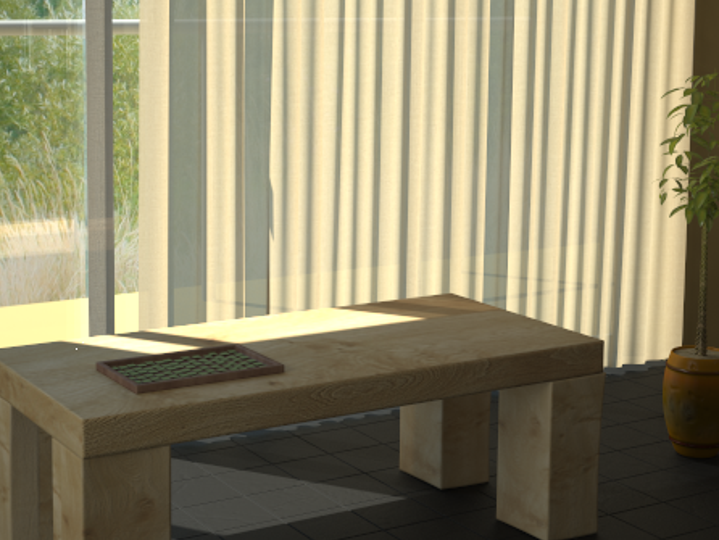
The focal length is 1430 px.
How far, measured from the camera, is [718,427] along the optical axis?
343 cm

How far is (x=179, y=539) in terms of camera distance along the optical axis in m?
2.90

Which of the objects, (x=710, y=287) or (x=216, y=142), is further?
(x=710, y=287)

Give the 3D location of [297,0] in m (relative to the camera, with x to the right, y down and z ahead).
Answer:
(-0.15, -0.65, 3.42)

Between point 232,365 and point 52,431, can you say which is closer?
point 52,431

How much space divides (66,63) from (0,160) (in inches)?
11.0

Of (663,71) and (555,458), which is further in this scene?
(663,71)

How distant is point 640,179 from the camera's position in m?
4.14

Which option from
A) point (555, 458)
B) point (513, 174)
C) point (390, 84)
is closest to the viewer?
point (555, 458)

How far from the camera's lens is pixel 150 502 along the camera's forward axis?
242cm

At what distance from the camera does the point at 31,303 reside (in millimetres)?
3419

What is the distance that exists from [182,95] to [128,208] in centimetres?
38

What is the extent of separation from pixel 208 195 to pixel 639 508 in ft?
3.93

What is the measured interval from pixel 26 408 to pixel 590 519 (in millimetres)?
1169

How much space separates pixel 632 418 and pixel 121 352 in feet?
5.14

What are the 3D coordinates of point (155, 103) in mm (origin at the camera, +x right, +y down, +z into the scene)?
(-472, -384, 3272)

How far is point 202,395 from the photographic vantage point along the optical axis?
8.10 feet

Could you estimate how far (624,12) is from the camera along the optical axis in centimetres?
402

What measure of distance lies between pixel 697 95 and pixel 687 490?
2.94ft

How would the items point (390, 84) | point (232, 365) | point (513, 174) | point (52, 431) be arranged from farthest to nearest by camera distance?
point (513, 174) → point (390, 84) → point (232, 365) → point (52, 431)

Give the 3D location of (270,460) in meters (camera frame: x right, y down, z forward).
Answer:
(-0.21, 0.44, 3.38)

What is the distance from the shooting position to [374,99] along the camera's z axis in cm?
361

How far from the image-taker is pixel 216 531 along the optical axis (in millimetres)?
2945
